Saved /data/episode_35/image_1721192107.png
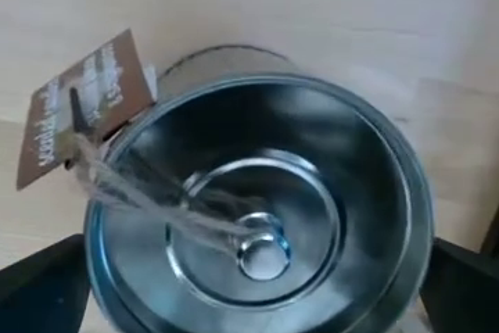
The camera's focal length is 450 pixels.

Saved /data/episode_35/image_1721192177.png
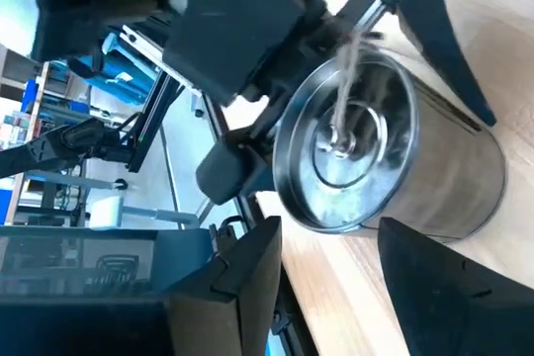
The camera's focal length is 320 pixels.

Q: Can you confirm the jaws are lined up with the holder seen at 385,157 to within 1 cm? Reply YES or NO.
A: NO
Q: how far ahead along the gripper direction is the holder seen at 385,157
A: 2.0 cm
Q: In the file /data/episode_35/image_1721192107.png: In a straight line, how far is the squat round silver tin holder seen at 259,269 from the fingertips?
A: 1.5 cm
